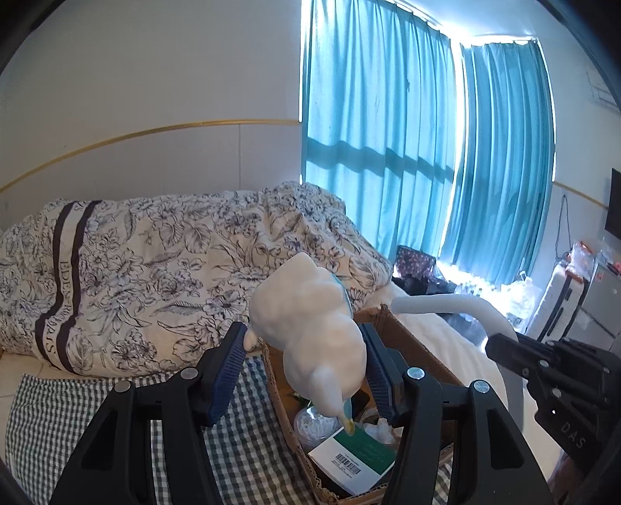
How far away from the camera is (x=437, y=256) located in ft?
6.999

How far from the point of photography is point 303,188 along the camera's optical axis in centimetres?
84.0

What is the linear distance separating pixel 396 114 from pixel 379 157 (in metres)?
0.379

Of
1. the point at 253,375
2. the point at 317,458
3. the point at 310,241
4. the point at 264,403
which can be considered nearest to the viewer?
the point at 317,458

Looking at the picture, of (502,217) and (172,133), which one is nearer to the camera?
(172,133)

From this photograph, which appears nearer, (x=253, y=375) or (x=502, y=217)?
(x=253, y=375)

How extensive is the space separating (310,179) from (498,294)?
5.217 ft

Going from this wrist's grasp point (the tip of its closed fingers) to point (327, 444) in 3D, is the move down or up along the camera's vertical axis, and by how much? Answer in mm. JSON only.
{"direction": "down", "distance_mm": 188}

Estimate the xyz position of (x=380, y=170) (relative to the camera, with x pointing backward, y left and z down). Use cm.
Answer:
(-148.2, -54.6, -65.3)

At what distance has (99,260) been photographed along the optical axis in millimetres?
548

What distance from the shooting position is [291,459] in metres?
0.291

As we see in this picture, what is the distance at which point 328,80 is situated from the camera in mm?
1099

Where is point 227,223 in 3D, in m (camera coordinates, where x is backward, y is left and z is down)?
(-0.696, 0.224, -0.131)

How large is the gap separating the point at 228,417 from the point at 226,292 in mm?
294

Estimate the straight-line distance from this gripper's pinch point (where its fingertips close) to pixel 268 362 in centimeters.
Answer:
21.7

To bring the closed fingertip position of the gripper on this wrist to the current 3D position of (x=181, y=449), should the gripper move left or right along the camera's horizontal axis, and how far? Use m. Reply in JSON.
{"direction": "left", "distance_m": 0.032}

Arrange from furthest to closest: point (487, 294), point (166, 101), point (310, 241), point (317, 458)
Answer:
point (487, 294)
point (166, 101)
point (310, 241)
point (317, 458)

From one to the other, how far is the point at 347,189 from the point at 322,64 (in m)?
0.841

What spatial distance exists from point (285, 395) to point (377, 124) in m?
1.598

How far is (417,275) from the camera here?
72.14 inches

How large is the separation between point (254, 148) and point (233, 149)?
11.0 centimetres

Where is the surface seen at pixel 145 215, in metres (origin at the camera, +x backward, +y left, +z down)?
(-0.666, 0.519, -0.170)

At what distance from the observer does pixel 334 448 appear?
23.3cm

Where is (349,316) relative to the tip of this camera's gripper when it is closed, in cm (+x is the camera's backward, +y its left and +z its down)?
(3.4, -2.0, -1.4)

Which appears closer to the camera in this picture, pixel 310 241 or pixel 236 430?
pixel 236 430

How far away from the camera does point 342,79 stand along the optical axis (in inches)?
44.15

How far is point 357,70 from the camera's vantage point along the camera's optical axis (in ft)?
3.656
